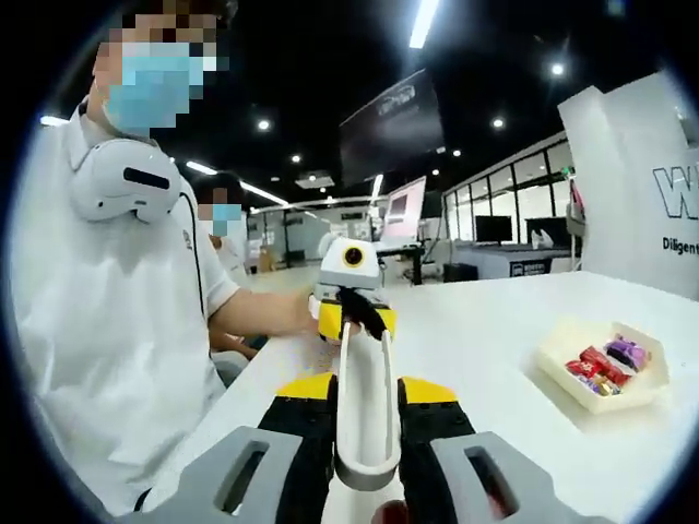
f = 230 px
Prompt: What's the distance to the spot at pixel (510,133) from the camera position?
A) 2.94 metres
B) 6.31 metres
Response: A

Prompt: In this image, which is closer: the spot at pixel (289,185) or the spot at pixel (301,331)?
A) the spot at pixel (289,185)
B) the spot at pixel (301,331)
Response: B

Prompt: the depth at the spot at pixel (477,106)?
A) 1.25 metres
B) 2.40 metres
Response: B

